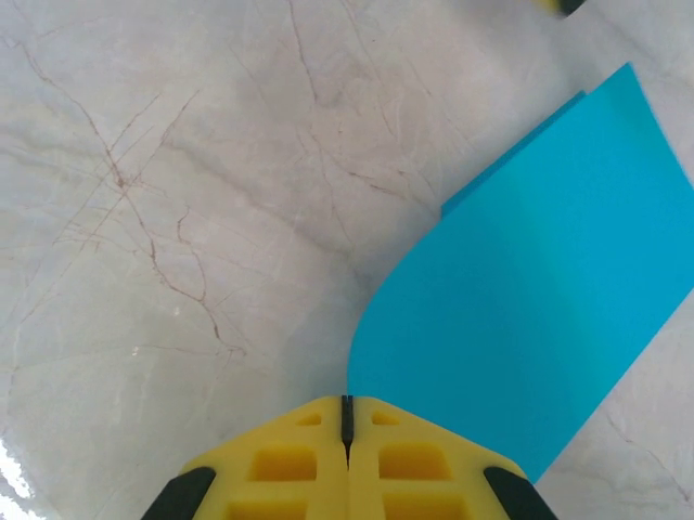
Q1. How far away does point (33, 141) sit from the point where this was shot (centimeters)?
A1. 11.5

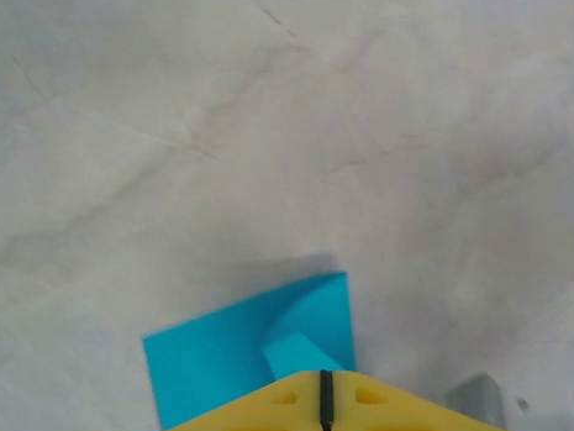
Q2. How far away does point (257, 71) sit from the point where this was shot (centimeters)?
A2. 20.6

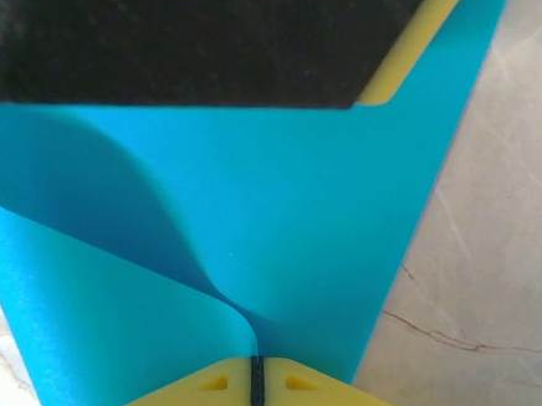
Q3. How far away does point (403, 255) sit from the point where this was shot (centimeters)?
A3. 8.6

